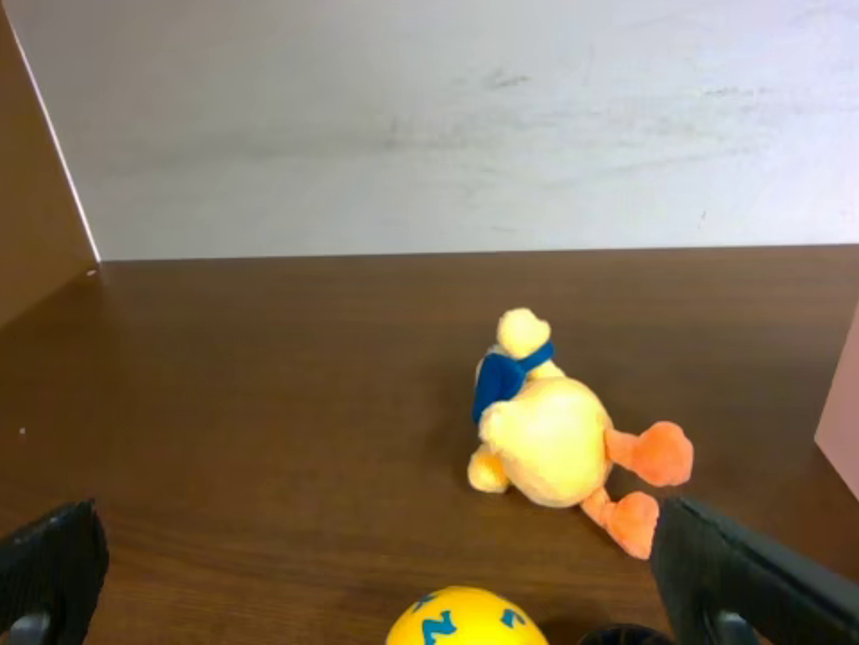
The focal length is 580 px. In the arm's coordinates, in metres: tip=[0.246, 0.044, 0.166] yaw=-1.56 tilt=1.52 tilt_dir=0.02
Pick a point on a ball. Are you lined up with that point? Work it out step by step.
Ball: pixel (462, 617)
Where the gripper would land if lowered straight down: below the picture
Error right in the picture ~ 0.016 m
Error up in the picture ~ 0.059 m
Picture right, in the arm's axes = (cos(yaw), sin(yaw)) = (cos(-1.56), sin(-1.56)) = (0.011, -1.000)
Picture up, in the arm's axes = (-sin(yaw), cos(yaw)) = (1.000, 0.011)
Move = error right * picture right + error up * picture up = 0.016 * (0.011, -1.000) + 0.059 * (1.000, 0.011) = (0.059, -0.015) m
Target = tip + move = (0.246, 0.044) + (0.059, -0.015) = (0.305, 0.029) m
Length of the move = sqrt(0.059**2 + (-0.015)**2) = 0.061 m
Lined up (within 0.02 m)? 0.061 >= 0.02, so no
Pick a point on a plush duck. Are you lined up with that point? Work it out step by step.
Plush duck: pixel (550, 450)
Where the gripper would land if lowered straight down: below the picture
Error right in the picture ~ 0.069 m
Error up in the picture ~ 0.156 m
Picture right, in the arm's axes = (cos(yaw), sin(yaw)) = (cos(-1.56), sin(-1.56)) = (0.011, -1.000)
Picture up, in the arm's axes = (-sin(yaw), cos(yaw)) = (1.000, 0.011)
Move = error right * picture right + error up * picture up = 0.069 * (0.011, -1.000) + 0.156 * (1.000, 0.011) = (0.157, -0.067) m
Target = tip + move = (0.246, 0.044) + (0.157, -0.067) = (0.403, -0.023) m
Length of the move = sqrt(0.157**2 + (-0.067)**2) = 0.171 m
Lined up (within 0.02 m)? 0.171 >= 0.02, so no
